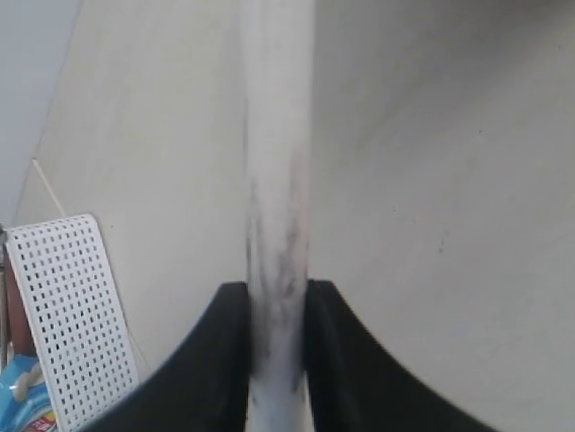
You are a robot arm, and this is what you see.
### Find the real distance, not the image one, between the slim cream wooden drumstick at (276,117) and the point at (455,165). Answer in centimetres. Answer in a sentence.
In the real scene, the slim cream wooden drumstick at (276,117) and the point at (455,165) are separated by 18.2 cm, point to point.

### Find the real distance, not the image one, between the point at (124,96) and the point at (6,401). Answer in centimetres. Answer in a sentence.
In the real scene, the point at (124,96) and the point at (6,401) are separated by 28.5 cm, point to point.

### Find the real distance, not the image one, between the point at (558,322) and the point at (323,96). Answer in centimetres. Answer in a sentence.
In the real scene, the point at (558,322) and the point at (323,96) are separated by 17.1 cm, point to point.

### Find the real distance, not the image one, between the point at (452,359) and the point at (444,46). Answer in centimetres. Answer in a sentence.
In the real scene, the point at (452,359) and the point at (444,46) are separated by 16.9 cm, point to point.

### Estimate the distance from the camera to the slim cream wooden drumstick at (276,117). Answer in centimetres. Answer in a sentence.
In this image, the depth of the slim cream wooden drumstick at (276,117) is roughly 9.9 cm.

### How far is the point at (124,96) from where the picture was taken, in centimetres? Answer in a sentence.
The point at (124,96) has a depth from the camera of 44.5 cm.

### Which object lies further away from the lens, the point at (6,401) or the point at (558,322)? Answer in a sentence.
Of the point at (6,401) and the point at (558,322), the one with the larger depth is the point at (6,401).

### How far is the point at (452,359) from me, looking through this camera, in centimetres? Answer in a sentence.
The distance between the lens and the point at (452,359) is 28.8 cm.

